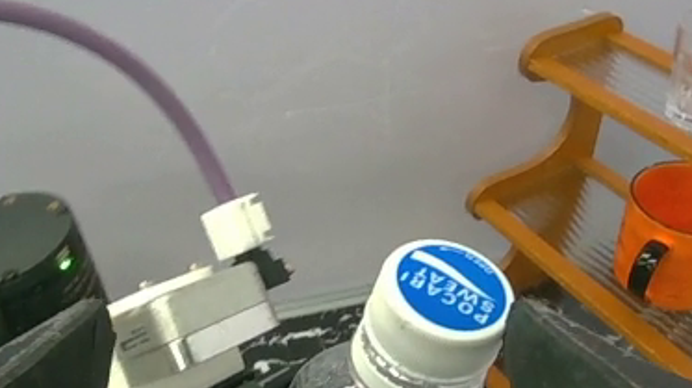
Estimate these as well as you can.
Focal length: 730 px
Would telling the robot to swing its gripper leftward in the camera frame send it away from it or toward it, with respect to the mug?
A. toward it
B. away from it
B
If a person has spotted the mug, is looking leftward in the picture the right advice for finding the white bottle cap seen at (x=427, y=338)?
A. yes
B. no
A
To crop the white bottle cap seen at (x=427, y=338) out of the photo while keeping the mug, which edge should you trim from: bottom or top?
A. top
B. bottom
B
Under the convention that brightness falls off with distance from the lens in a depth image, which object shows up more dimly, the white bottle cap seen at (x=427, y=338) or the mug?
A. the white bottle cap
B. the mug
B
